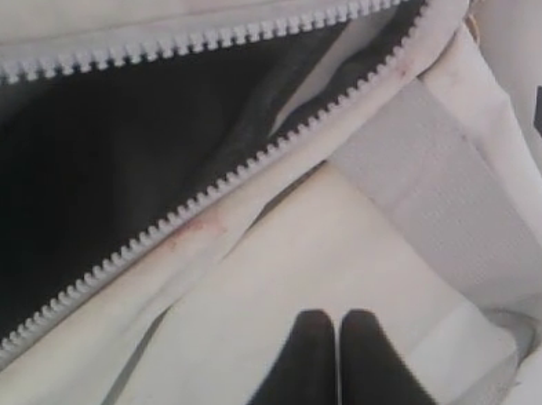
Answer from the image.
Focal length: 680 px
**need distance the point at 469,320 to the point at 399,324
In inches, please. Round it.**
1 inch

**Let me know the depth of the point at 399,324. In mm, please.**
269 millimeters

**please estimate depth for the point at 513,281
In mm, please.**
261 millimeters

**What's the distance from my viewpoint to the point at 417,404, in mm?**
85 millimeters

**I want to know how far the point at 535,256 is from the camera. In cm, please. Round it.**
26 centimeters

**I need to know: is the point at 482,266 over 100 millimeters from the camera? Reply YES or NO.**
YES

